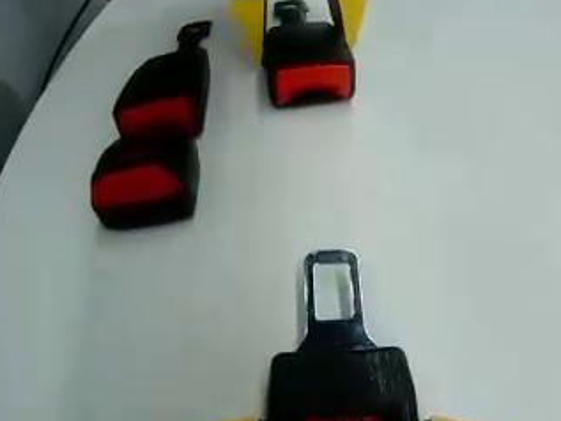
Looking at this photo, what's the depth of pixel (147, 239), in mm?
185

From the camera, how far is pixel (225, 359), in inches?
5.7

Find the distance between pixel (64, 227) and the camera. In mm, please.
196

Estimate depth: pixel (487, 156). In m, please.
0.204

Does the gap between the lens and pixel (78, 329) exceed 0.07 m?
yep

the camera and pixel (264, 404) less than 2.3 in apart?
nope

